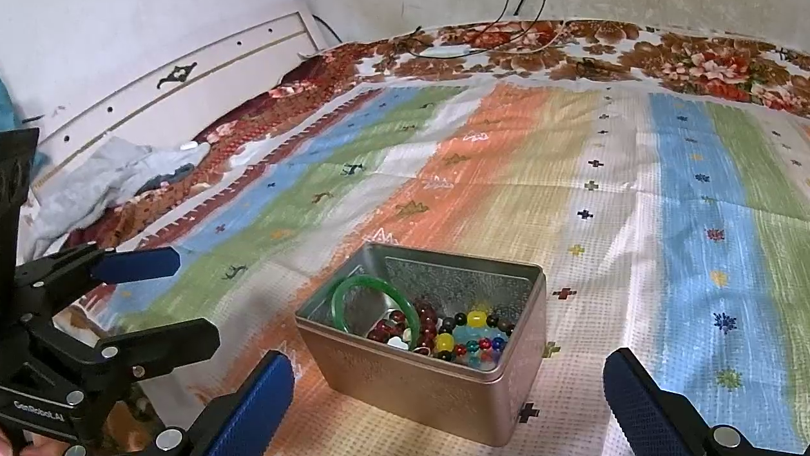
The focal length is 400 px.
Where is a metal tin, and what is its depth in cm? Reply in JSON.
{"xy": [464, 402], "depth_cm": 20.0}
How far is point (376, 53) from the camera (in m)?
1.15
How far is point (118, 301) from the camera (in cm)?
36.4
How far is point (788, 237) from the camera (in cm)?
31.8
